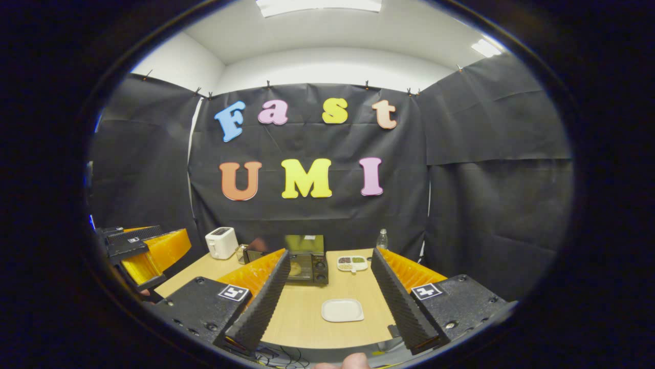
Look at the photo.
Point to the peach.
There isn't a peach in this view.

Can you see an oven?
Yes.

Figure out whether the surface at 338,187 or the divided snack tray is nearer the camera. Use a full sentence.
Of the divided snack tray and the surface at 338,187, the lower depth value goes to the divided snack tray.

Please report the distance between the lens and the surface at 345,181. Use a full sentence.
Looking through the camera, the surface at 345,181 is about 113.9 centimetres away.

